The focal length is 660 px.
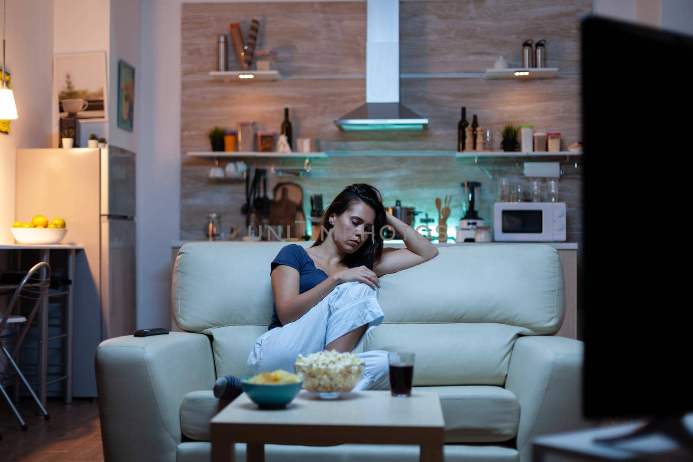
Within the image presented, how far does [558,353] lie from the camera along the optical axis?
1922mm

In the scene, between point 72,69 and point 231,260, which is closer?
point 231,260

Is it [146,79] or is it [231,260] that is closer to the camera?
[231,260]

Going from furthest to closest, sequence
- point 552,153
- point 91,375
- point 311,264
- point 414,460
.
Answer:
point 552,153 > point 91,375 > point 311,264 > point 414,460

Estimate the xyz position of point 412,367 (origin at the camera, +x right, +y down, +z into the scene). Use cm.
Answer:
(16, 33, 158)

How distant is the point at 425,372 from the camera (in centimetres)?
239

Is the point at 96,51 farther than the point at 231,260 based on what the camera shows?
Yes

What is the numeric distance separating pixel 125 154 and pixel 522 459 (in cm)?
349

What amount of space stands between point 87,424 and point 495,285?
7.44 ft

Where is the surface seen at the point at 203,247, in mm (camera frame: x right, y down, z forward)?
(-557, 64, 2562)

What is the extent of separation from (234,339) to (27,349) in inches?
91.7

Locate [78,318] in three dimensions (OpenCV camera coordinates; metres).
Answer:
(-1.71, 0.56, 4.19)

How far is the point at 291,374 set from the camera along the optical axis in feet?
4.87

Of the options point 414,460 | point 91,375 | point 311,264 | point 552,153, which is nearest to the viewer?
point 414,460

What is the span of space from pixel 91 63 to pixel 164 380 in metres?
3.31

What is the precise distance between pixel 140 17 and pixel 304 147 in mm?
1727

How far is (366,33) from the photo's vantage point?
5180 millimetres

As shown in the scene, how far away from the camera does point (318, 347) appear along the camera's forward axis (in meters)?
2.17

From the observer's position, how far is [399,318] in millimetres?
2510

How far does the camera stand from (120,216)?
176 inches

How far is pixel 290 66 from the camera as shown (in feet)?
17.4

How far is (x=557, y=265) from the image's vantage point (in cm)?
249

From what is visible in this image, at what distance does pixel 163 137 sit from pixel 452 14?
98.9 inches
